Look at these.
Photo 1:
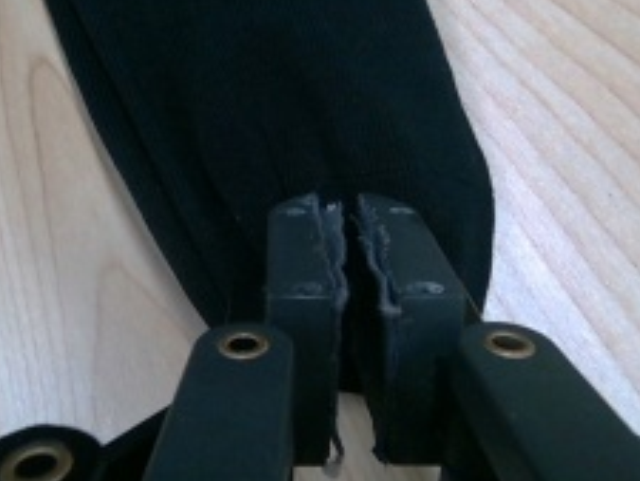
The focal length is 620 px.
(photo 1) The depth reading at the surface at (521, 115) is one hundred twenty-five millimetres.
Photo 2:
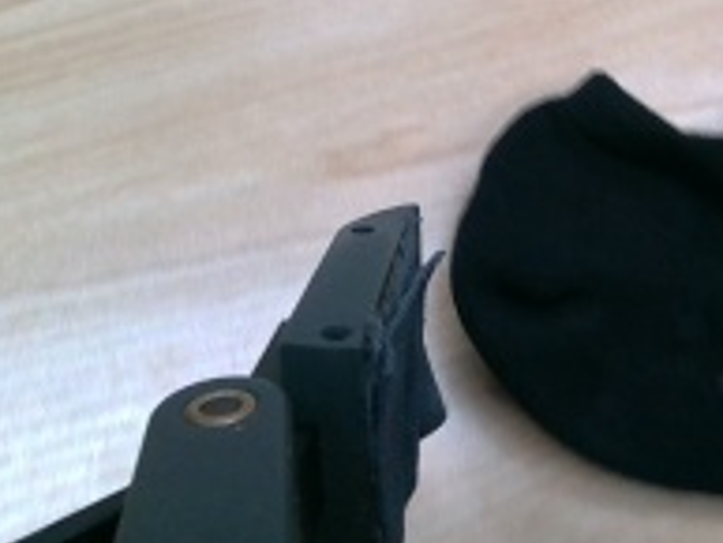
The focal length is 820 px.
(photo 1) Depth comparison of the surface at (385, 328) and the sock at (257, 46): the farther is the sock at (257, 46).
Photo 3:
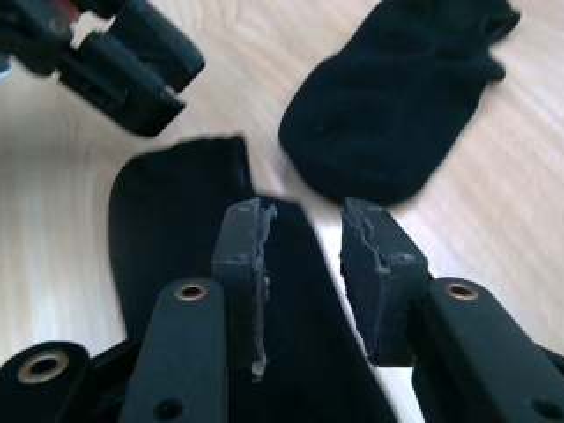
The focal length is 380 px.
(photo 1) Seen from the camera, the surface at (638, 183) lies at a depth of one hundred seventeen millimetres.
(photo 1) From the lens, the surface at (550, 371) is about sixty-eight millimetres away.
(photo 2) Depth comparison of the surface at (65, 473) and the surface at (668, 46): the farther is the surface at (668, 46).
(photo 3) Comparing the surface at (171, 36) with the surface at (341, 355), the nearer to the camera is the surface at (341, 355).
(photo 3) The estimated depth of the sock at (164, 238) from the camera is one hundred seventy-three millimetres.
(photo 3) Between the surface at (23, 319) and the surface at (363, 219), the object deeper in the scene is the surface at (23, 319).
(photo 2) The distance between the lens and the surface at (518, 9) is one hundred seventy-two millimetres.
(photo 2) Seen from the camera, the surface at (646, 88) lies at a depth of one hundred sixty-seven millimetres.
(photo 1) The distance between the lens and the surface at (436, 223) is ninety-seven millimetres.
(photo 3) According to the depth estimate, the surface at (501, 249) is one hundred fifty-five millimetres from the camera.
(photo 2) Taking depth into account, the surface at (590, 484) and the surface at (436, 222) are fifty-five millimetres apart.
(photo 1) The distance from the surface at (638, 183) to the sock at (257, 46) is seventy-six millimetres.
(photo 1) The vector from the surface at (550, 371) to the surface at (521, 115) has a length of seventy-one millimetres.
